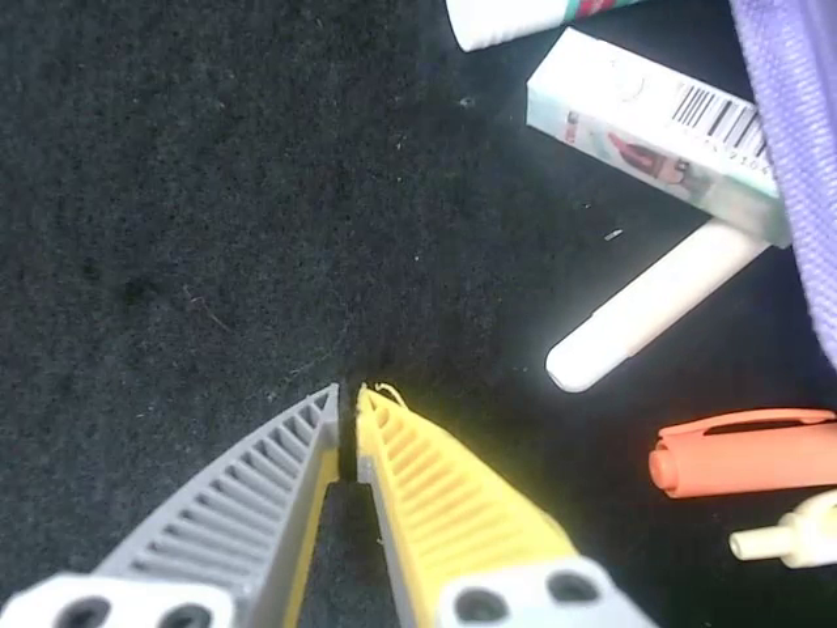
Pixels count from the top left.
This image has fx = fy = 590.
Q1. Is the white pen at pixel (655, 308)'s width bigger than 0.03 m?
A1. No.

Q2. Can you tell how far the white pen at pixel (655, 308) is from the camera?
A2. 14 cm.

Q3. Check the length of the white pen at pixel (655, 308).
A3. 6 cm.

